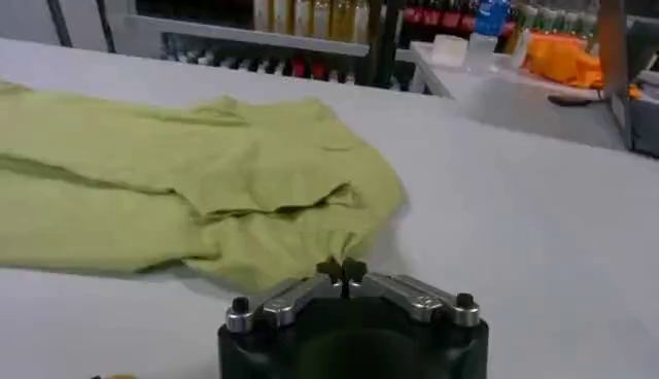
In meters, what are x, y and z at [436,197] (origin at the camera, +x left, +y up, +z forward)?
(-0.108, -0.001, 0.359)

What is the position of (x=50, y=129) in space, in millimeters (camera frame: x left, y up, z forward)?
(313, 74, 374)

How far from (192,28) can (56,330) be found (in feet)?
4.219

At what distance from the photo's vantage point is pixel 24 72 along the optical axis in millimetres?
506

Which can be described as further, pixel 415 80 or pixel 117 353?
pixel 415 80

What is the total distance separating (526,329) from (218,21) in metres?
1.365

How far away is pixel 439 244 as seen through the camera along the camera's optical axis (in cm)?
29.7

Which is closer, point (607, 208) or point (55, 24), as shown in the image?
point (607, 208)

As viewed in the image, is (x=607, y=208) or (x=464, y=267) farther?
(x=607, y=208)

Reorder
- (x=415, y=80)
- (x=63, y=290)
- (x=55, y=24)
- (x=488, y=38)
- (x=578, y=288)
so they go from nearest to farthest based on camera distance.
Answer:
(x=63, y=290) → (x=578, y=288) → (x=488, y=38) → (x=415, y=80) → (x=55, y=24)

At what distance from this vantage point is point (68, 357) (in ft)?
0.595

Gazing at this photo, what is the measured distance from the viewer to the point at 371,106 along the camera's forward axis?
0.563 m

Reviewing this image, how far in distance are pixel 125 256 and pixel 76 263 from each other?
30 millimetres

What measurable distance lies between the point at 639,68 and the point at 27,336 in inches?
67.56

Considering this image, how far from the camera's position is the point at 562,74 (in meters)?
0.862

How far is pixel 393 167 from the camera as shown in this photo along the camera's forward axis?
15.78 inches

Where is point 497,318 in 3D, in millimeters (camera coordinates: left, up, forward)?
(-116, -86, 238)

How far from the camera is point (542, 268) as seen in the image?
288 mm

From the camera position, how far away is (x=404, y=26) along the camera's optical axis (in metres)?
1.240

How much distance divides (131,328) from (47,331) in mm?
44

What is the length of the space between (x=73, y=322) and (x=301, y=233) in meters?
0.156

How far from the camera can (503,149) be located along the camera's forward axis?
1.590 feet

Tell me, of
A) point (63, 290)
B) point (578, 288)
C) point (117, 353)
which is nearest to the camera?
point (117, 353)
